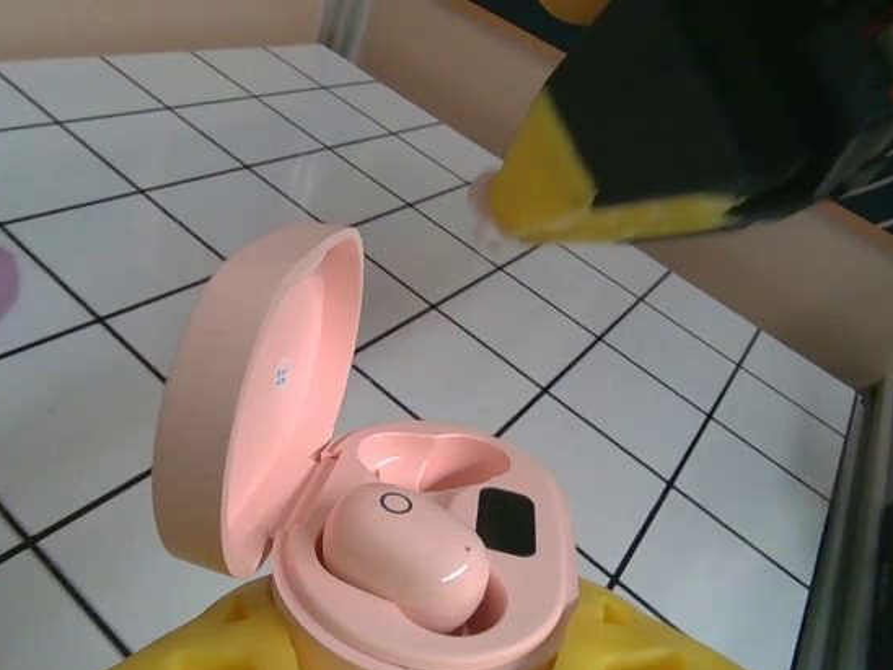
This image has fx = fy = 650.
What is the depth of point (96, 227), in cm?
41.3
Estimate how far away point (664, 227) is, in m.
0.193
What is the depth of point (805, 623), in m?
0.365
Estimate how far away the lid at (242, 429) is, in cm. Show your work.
Physical size ≈ 4.5 cm
Opposite edges: (201, 564), (306, 223)
Apparent size = √((306 - 201)² + (564 - 223)²) = 357 px
Distance = focal length × physical size / apparent size = 650 × 4.5 / 357 = 8.2 cm
